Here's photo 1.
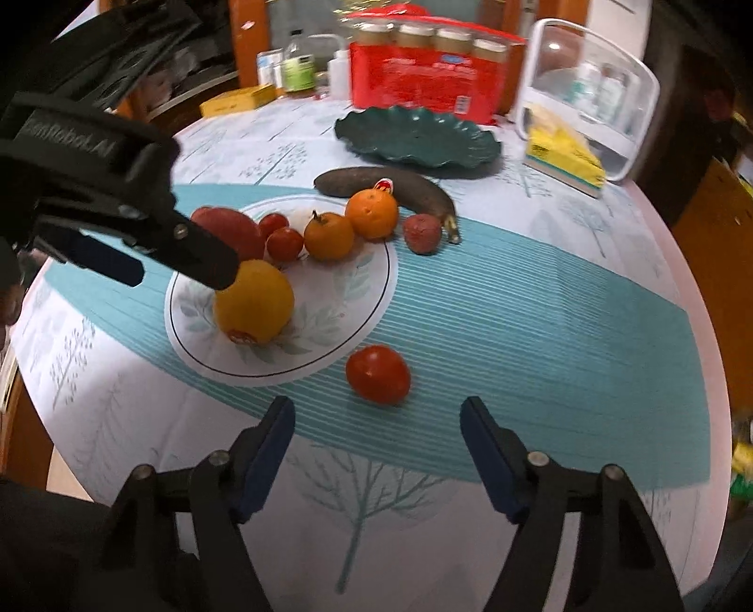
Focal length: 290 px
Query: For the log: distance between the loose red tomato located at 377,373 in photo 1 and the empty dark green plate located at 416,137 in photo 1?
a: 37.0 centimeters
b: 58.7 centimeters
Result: a: 37.0 centimeters
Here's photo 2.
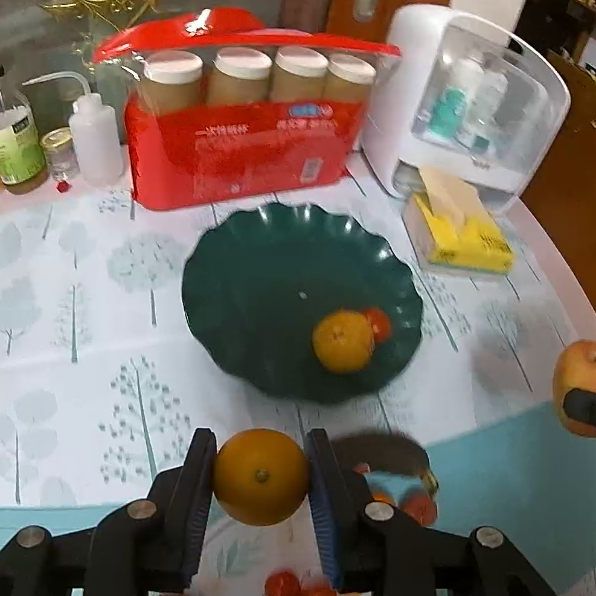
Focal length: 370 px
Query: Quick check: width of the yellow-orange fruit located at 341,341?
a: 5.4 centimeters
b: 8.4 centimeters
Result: a: 5.4 centimeters
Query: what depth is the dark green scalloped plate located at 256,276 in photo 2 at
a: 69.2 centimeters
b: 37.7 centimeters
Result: b: 37.7 centimeters
